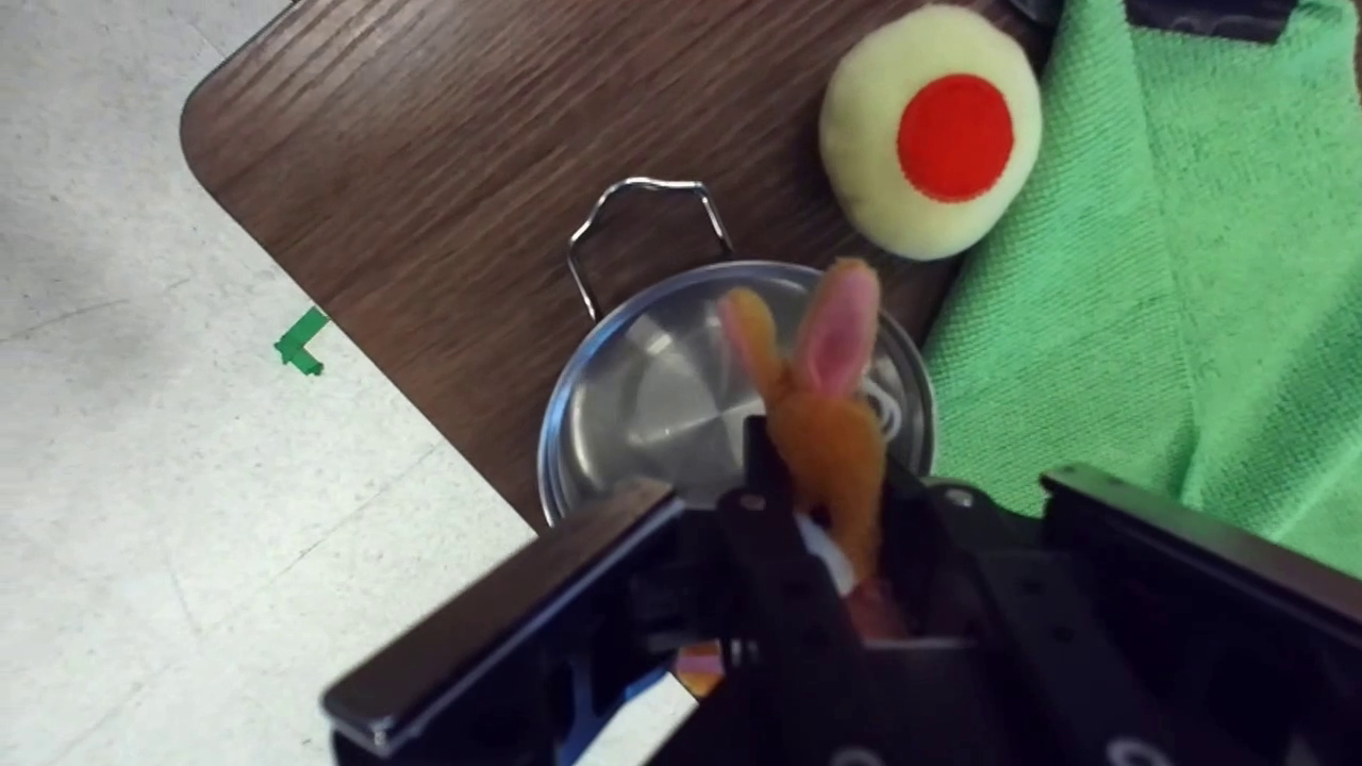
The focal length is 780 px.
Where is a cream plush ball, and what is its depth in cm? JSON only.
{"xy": [930, 133], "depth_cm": 16.6}
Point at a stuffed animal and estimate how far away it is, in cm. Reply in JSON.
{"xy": [831, 452], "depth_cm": 14.7}
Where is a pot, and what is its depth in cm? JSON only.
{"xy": [640, 427], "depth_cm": 21.0}
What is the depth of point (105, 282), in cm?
85.9
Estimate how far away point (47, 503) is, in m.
0.945
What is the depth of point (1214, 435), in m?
0.227
